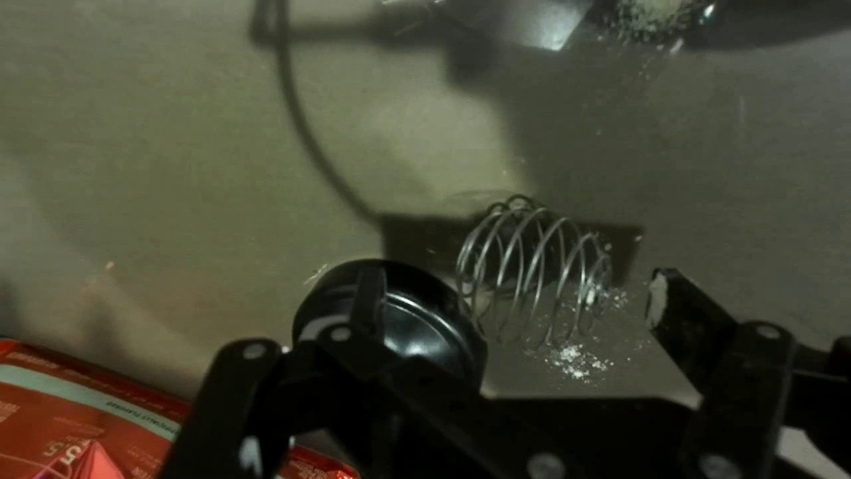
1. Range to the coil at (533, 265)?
approx. 0.198 metres
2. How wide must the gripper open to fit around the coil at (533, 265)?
approx. 0.067 metres
